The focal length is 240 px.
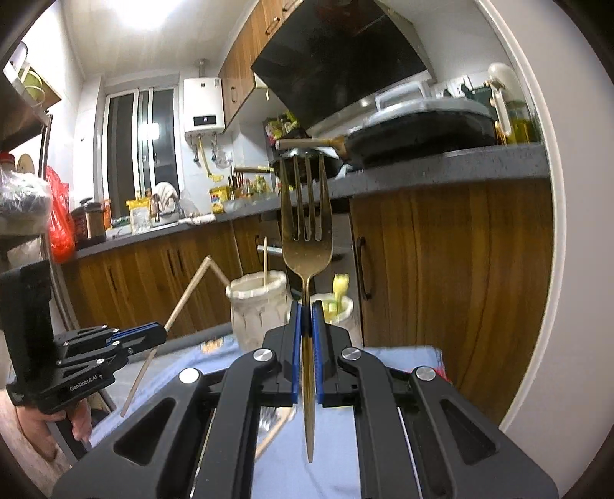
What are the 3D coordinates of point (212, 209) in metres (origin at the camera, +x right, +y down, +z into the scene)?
(-0.722, -0.335, 1.733)

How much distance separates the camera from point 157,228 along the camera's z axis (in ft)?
3.90

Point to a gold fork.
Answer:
(306, 238)

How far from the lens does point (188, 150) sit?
67.85 inches

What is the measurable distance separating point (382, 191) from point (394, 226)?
73mm

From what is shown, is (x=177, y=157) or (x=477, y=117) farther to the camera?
(x=177, y=157)

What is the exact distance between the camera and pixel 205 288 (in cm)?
138.2

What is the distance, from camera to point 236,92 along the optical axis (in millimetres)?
1397

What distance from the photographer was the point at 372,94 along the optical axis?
88.7 centimetres

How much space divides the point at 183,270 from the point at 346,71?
140.8 centimetres

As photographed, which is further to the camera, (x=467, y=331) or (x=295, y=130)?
(x=295, y=130)

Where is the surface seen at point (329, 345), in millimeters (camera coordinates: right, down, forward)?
(10, 36, 86)

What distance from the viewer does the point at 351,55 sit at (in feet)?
2.51

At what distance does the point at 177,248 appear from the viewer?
127.3 cm

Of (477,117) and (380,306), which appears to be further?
(380,306)

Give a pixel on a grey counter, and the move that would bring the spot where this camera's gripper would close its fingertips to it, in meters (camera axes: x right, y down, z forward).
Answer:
(441, 169), offset (0.207, -0.162, 0.170)

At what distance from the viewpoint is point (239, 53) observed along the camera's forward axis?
1.23 metres

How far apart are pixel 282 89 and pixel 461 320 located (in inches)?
56.10

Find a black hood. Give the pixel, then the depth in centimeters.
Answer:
[337, 50], 77.0 centimeters

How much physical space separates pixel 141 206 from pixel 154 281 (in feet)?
2.40
